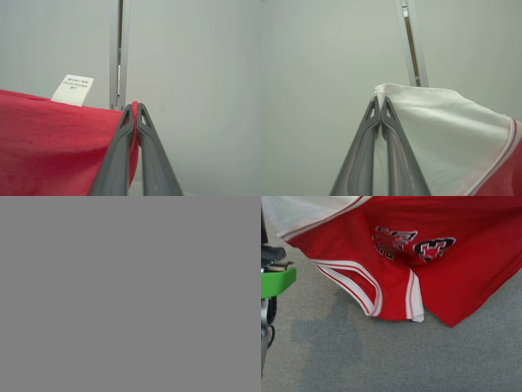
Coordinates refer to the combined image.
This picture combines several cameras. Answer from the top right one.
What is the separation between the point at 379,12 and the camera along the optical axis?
623mm

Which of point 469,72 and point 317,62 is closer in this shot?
point 317,62

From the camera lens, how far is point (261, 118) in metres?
0.550

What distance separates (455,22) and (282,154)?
104.7 centimetres

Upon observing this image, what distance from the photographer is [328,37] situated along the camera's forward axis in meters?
0.590

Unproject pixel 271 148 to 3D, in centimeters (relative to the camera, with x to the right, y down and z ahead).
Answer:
(-56.8, 24.4, 55.9)

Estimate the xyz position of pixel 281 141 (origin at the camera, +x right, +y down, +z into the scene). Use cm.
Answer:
(-51.5, 20.9, 56.6)

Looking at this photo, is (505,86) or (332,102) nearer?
(332,102)

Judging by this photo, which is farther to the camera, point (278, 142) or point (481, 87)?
point (481, 87)

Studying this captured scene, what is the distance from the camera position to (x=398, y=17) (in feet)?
2.089

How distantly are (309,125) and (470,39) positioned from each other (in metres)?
0.878

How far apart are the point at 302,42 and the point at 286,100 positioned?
0.956ft

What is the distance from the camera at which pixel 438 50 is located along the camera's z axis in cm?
65.4

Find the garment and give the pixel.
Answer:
(446, 130)

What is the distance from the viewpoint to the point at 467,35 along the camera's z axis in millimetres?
671

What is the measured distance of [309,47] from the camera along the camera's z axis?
0.578 metres

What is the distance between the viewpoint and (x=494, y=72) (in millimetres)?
692

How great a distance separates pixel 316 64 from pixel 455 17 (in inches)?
27.86
